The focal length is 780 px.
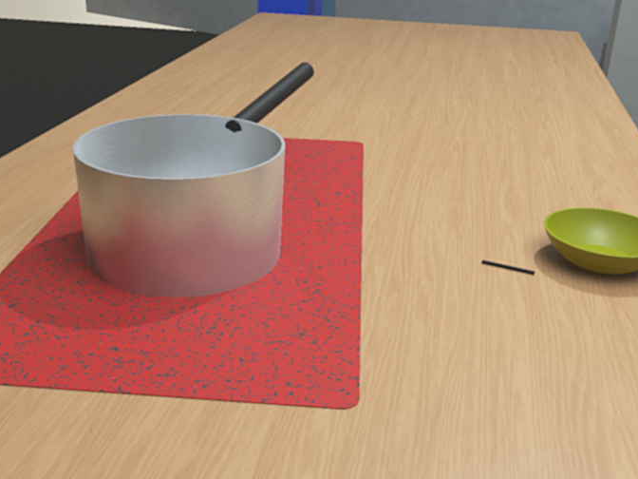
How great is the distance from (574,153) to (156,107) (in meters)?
0.661

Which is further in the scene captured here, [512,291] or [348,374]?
[512,291]

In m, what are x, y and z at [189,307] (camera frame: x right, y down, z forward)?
(-0.115, 0.060, 0.689)

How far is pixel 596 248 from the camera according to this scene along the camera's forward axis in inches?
32.64

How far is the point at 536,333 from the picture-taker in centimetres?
67.5

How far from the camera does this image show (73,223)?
844mm

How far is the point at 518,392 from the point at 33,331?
0.394 meters

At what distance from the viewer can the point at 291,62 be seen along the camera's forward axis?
5.374 ft

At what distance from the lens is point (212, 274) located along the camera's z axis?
703 millimetres

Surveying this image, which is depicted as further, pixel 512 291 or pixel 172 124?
pixel 172 124

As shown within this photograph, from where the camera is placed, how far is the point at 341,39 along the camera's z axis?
6.205 feet

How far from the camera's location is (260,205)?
2.330 feet

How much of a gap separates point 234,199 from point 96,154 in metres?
0.186

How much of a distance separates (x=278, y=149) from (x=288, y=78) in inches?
6.59

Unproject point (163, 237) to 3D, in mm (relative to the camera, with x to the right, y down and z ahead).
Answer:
(-135, -2, 678)

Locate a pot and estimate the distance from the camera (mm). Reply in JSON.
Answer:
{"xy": [185, 214], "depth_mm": 670}

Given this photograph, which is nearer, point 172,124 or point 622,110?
point 172,124

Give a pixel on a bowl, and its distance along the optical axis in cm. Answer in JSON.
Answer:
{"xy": [606, 239], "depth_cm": 83.9}

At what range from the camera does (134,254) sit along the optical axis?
2.265 ft
